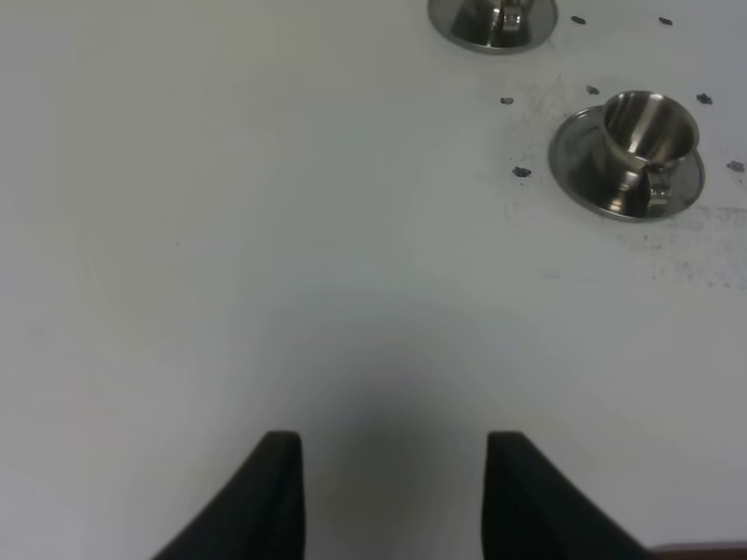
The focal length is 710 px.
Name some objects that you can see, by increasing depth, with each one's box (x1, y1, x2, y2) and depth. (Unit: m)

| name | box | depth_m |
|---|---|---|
| metal cup | [592, 91, 699, 206] | 0.441 |
| metal saucer | [549, 106, 705, 222] | 0.444 |

